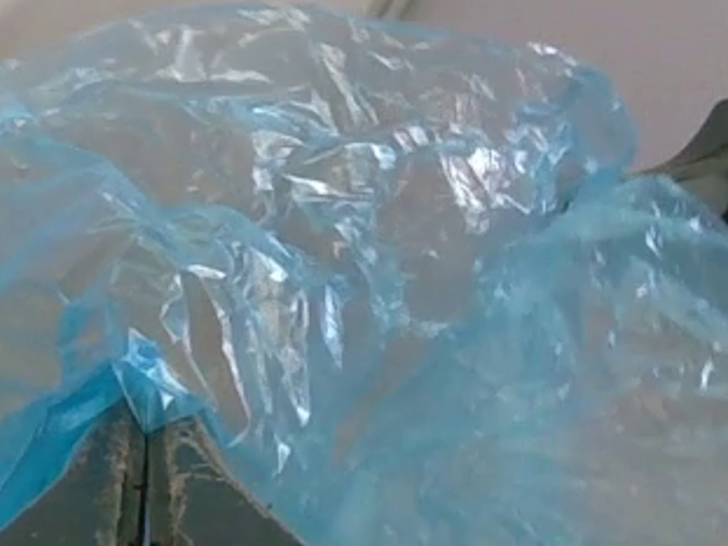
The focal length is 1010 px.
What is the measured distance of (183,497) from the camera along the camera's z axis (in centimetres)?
9.6

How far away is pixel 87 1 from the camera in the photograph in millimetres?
776

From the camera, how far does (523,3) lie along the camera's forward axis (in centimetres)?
97.4

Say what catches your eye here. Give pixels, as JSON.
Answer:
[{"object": "bag", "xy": [385, 261]}]

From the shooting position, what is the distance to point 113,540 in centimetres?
8.5

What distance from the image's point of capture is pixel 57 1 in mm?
753

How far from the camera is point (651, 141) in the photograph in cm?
90.2
